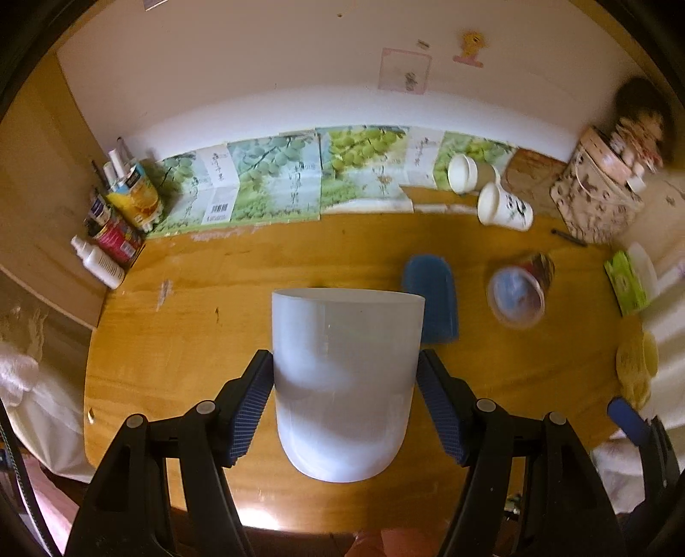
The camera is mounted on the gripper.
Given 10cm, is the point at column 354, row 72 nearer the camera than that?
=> No
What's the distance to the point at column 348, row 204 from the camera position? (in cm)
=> Approximately 41.5cm
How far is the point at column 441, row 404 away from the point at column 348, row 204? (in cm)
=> Approximately 37.7cm
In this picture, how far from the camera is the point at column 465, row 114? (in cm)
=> Approximately 32.6cm
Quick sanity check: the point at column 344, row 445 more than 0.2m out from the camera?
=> No
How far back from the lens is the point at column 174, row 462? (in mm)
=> Approximately 239mm
